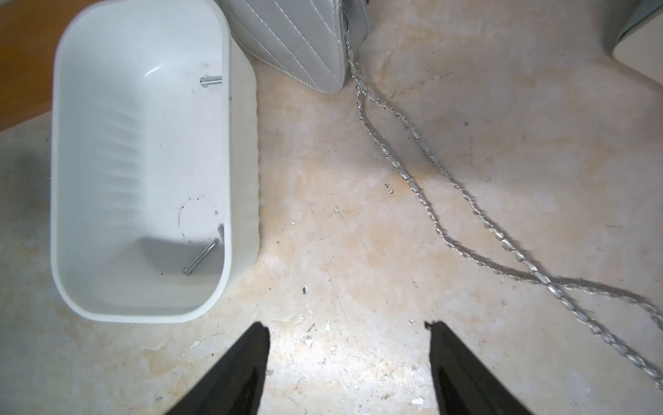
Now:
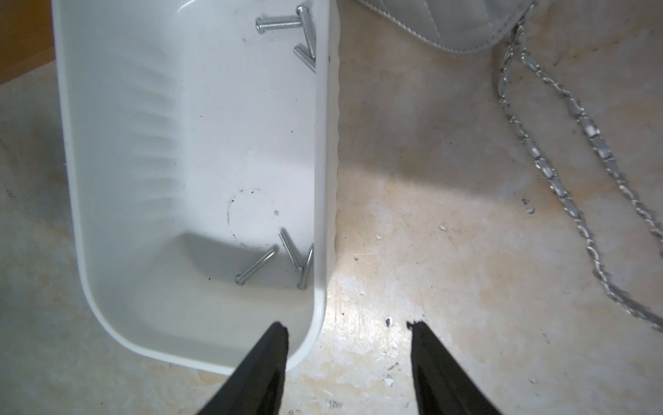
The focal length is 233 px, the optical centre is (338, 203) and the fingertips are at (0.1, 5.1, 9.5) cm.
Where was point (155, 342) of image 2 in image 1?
[109, 310]
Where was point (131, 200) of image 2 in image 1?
[98, 207]
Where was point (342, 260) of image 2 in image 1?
[267, 244]
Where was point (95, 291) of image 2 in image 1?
[64, 279]
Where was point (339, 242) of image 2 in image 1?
[264, 230]
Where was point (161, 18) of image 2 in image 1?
[133, 79]
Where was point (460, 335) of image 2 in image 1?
[357, 292]
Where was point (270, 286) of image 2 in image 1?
[211, 273]
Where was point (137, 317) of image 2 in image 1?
[96, 297]
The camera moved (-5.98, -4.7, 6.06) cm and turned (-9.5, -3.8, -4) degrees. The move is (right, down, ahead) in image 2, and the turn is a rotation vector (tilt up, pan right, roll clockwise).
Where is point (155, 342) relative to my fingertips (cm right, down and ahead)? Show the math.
Same point in image 1: (109, 310)
Lens distortion: small
With the camera's turn undone = (109, 310) rotated by (9.5, 3.8, 4) degrees = (143, 248)
Disparity in y = 248 - 342 = -94 px
Pixels from centre = 248 - 203 = 45 px
Depth = (focal length * move down - pixels from centre * move ahead) / disparity = (233 * (-4.7) - 45 * 6.06) / (-94) = (-1095.1 - 272.7) / (-94) = -1367.8 / (-94) = 14.6 cm
Right of the camera: about -11.6 cm
Down from the camera: about 8.2 cm
From the fingertips = (right, down, depth) - fingertips = (-11.6, 8.2, 14.6) - (0.1, 5.1, 9.5) = (-11.7, 3.1, 5.1) cm
Between the fingers? no
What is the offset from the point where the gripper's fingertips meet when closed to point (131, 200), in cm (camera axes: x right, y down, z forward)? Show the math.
Same point in image 1: (98, 207)
Lens distortion: small
With the camera's turn undone = (98, 207) rotated by (9.5, 3.8, 4) degrees = (126, 154)
Disparity in y = 154 - 200 = -46 px
Pixels from centre = 154 - 203 = -49 px
Depth = (focal length * move down - pixels from centre * move ahead) / disparity = (233 * (-4.7) - (-49) * 6.06) / (-46) = (-1095.1 - (-296.94)) / (-46) = -798.16 / (-46) = 17.4 cm
Right of the camera: about -15.6 cm
Down from the camera: about -0.2 cm
From the fingertips = (right, down, depth) - fingertips = (-15.6, -0.2, 17.4) - (0.1, 5.1, 9.5) = (-15.7, -5.3, 7.9) cm
Between the fingers? no
